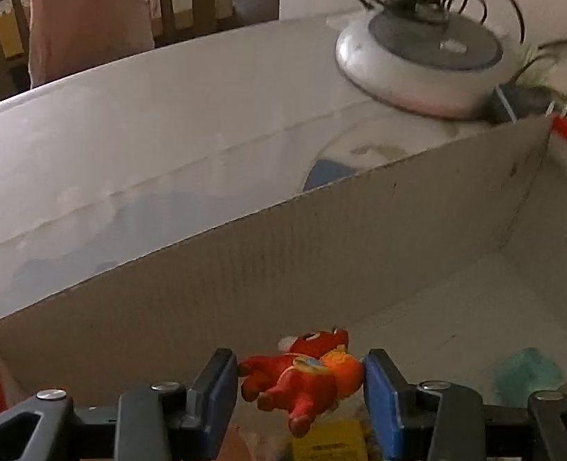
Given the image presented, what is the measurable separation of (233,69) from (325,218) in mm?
288

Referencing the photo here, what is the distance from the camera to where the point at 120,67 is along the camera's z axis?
1.478 feet

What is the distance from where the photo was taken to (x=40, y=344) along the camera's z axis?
167 millimetres

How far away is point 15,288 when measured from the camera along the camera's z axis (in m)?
0.29

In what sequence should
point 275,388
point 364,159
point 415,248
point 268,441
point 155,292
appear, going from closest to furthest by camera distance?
point 275,388
point 155,292
point 268,441
point 415,248
point 364,159

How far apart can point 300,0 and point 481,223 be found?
0.85 meters

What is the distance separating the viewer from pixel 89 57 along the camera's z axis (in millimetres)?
828

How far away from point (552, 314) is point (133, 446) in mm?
272

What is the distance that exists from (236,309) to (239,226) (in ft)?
0.15

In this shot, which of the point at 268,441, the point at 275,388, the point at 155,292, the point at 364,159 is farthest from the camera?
the point at 364,159

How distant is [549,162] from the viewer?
0.25m

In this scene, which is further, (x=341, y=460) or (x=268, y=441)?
(x=268, y=441)

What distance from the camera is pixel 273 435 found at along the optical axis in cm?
22.7

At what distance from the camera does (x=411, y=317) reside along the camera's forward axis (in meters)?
0.28

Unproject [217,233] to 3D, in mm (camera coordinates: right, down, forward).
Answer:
(-23, 1, 180)

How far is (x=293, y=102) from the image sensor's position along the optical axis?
1.361 feet

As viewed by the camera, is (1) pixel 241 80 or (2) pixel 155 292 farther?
(1) pixel 241 80

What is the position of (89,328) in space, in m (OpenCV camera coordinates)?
(-0.070, 0.035, 0.175)

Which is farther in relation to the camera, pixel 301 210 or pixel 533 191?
pixel 533 191

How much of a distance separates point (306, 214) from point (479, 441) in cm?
12.9

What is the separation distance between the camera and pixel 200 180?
1.156 ft

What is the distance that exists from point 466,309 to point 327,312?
0.09 m

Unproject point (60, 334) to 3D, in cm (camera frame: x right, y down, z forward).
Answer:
(-7.9, 3.7, 17.0)
